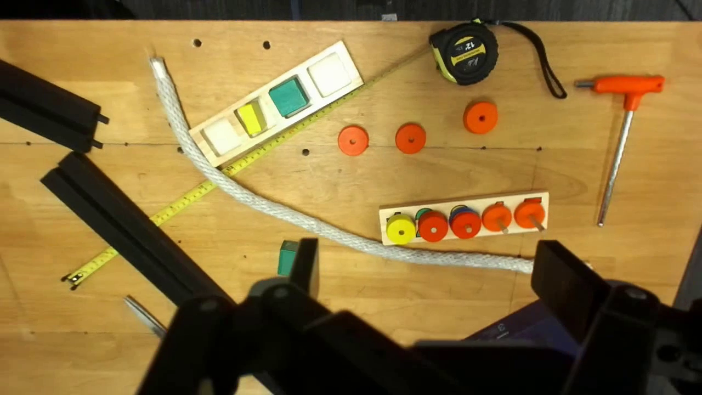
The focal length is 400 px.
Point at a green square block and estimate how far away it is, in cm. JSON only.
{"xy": [289, 97], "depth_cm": 45.8}
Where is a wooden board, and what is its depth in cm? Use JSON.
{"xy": [328, 74], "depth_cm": 46.3}
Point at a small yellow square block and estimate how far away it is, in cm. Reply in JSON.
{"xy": [251, 118], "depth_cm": 46.6}
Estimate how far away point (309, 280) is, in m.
0.126
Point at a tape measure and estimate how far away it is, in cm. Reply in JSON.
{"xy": [469, 52], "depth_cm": 42.1}
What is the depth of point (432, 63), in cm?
46.0
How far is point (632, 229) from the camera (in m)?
0.530
